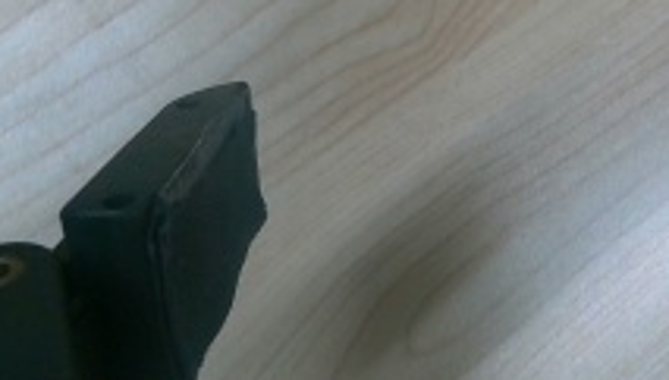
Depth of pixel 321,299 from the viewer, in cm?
15.2cm

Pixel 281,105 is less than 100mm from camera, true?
No

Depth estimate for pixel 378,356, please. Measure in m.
0.150m

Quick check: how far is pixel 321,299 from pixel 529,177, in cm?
5.4cm

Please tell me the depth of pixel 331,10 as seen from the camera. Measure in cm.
15.9cm

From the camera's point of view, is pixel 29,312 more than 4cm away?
Yes

